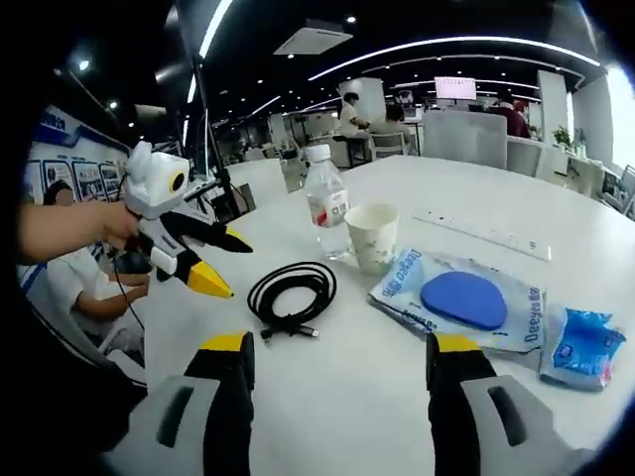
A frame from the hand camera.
How much distance separates the camera from the spot at pixel 312,409 in m? Digits only.
0.156
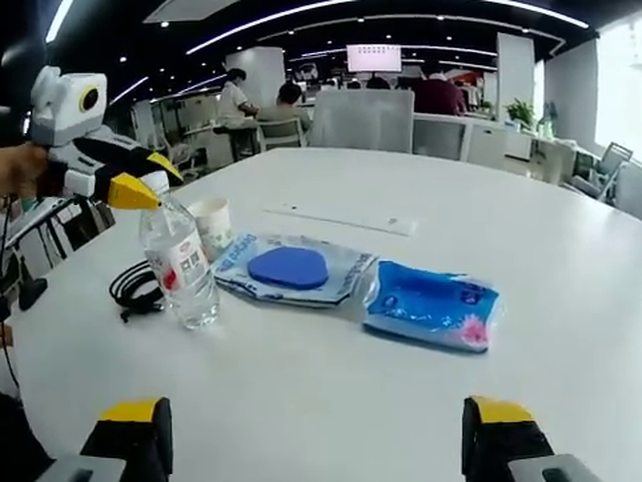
How much distance separates the camera from the spot at pixel 247,389 in m? Digits only.
0.235
